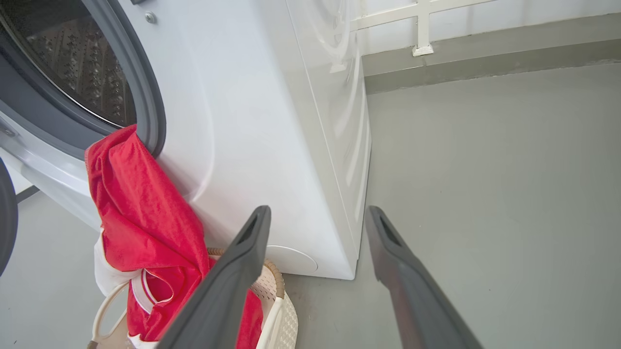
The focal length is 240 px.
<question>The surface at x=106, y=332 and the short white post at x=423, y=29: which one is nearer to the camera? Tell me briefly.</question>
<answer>Going with the surface at x=106, y=332.</answer>
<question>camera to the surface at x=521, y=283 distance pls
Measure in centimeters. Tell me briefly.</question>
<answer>It's roughly 37.8 cm from the lens.</answer>
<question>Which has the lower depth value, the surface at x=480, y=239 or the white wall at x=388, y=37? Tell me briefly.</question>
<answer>The surface at x=480, y=239 is closer.</answer>
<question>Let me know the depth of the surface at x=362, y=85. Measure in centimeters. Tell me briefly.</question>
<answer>The depth is 58.6 cm.</answer>
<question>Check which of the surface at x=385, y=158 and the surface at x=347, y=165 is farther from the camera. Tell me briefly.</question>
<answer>I think the surface at x=385, y=158.</answer>
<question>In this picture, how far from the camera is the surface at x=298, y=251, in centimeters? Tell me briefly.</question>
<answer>Depth: 39.0 cm.</answer>
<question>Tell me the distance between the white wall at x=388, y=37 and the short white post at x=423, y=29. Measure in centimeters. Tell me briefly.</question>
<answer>It comes to 15.6 cm.</answer>
